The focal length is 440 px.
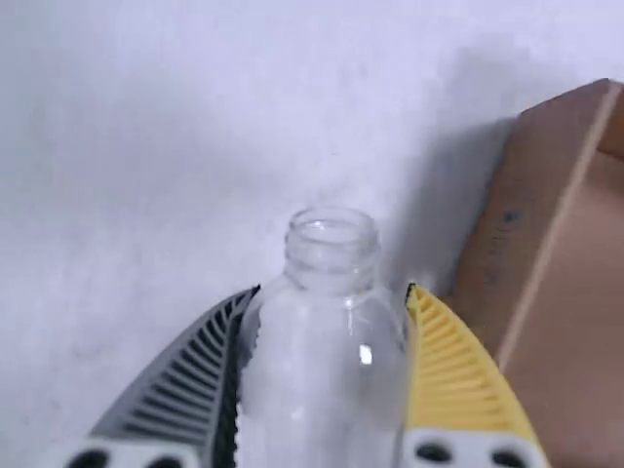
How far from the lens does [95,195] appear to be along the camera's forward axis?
182 mm

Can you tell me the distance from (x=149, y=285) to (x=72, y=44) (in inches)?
4.05

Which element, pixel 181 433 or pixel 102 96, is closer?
pixel 181 433

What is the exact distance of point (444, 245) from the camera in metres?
0.200

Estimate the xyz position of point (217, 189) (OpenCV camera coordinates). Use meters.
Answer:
(-0.041, -0.020, 0.188)

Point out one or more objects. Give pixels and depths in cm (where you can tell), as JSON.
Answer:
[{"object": "box", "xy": [546, 245], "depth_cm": 14.6}, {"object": "clear bottle", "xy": [327, 341]}]

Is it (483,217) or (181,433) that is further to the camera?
(483,217)

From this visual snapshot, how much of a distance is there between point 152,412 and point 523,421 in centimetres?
6.9

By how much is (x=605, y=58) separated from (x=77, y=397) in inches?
10.93

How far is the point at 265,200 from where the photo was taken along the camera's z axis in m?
0.190

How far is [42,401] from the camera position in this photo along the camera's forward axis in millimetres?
181

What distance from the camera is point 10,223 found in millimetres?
179

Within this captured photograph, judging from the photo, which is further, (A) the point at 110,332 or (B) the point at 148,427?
(A) the point at 110,332

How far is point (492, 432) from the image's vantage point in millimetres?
78

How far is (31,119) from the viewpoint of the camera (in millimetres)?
178

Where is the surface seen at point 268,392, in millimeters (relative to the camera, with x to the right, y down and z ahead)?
(-10, 35, 98)

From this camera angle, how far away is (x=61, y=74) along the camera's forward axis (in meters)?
0.179

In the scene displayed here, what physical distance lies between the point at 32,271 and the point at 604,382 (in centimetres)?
25.1
